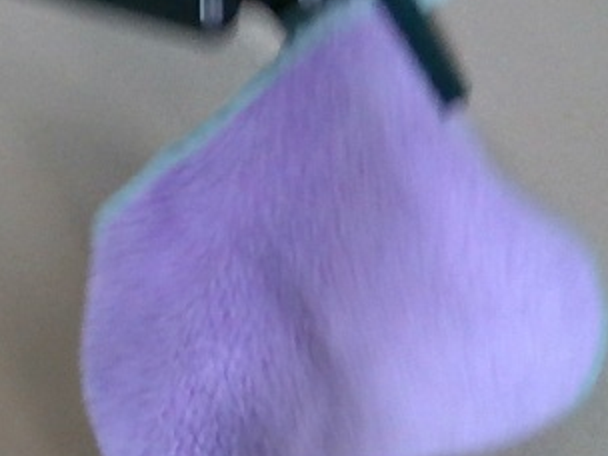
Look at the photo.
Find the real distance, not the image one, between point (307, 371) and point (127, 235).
~51 mm
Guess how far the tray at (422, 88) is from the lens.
I don't see the tray anywhere in the frame.
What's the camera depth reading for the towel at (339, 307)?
~190 mm
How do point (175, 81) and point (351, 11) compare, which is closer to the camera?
Point (351, 11)
